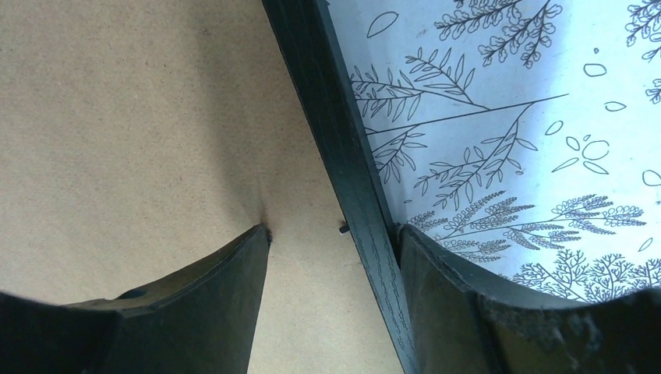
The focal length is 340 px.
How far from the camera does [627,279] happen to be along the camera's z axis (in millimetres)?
145

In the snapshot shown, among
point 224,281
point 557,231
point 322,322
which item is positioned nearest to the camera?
point 224,281

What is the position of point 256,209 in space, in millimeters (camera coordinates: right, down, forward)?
(-35, 8, 151)

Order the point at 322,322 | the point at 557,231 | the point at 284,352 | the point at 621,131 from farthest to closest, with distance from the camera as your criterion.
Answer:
the point at 284,352 → the point at 322,322 → the point at 557,231 → the point at 621,131

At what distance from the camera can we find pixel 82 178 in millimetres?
162

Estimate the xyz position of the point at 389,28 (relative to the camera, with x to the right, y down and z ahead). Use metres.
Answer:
(0.018, -0.053, 0.109)

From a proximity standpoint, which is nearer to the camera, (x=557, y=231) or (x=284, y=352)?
(x=557, y=231)

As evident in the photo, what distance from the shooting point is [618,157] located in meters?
0.119

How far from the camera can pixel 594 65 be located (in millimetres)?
105

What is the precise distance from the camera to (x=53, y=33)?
0.125 m

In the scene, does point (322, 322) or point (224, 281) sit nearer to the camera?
point (224, 281)

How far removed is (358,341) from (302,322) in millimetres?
33

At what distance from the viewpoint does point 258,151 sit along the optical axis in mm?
136

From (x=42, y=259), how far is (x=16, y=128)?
0.302ft

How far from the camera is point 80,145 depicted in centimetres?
15.1

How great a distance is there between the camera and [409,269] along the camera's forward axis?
0.125 metres

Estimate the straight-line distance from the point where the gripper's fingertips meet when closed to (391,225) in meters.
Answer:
0.026

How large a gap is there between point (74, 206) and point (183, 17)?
0.123 meters

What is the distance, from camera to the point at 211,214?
0.516 feet

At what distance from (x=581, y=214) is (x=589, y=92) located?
5.0 centimetres

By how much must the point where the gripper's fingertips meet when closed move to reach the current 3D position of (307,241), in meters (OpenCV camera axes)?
(-0.011, 0.005, 0.007)

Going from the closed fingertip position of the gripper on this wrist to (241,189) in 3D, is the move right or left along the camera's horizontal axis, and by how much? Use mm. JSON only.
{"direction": "left", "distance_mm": 40}

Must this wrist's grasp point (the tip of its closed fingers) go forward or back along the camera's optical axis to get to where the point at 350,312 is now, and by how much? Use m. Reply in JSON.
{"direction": "forward", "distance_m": 0.030}

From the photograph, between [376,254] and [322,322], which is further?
[322,322]

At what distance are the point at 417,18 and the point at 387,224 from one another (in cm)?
7.9

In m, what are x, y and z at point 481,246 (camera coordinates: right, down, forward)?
(0.065, 0.025, 0.148)

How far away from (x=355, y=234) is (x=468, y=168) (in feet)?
0.173
